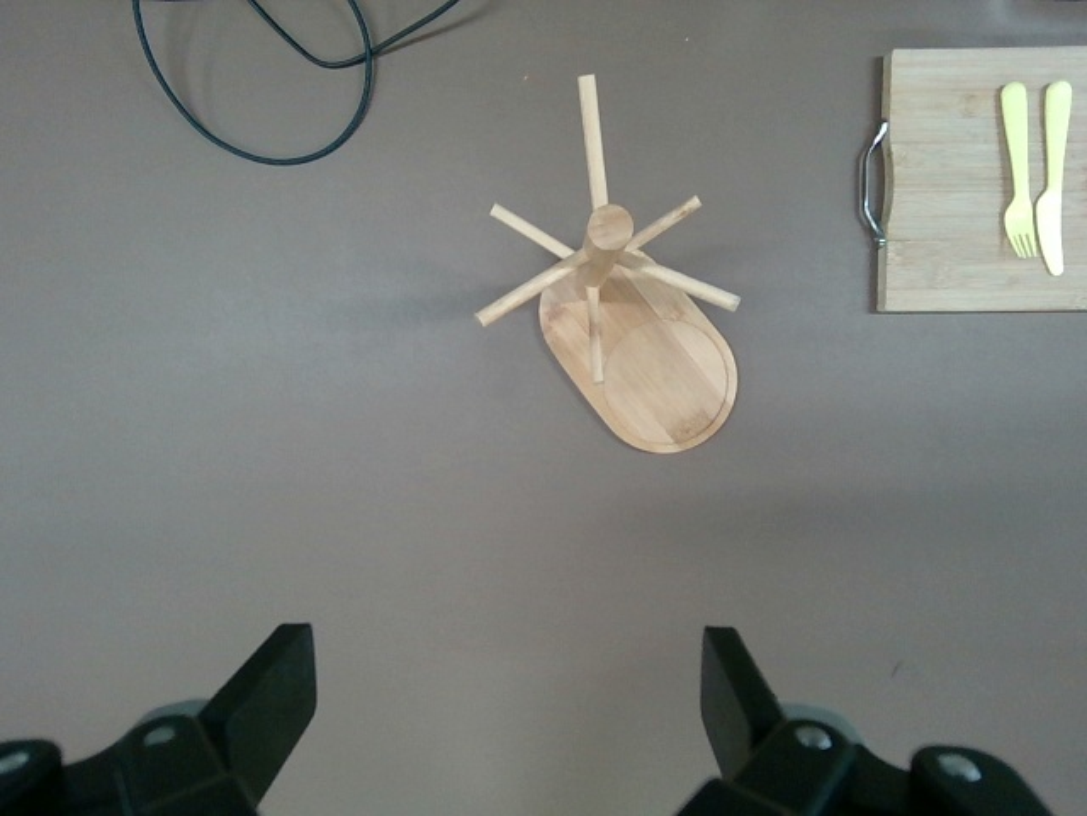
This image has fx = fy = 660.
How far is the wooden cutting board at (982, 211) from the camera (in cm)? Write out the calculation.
True span: about 23.6 cm
Edge pixels: (982, 50), (982, 310)
Apparent span = 310 - 50 = 260 px
Distance from the camera = focal length * true span / apparent span = 660 * 23.6 / 260 = 59.9 cm
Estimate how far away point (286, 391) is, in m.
0.64
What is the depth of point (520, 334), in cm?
63.8
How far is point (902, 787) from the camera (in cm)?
10.0
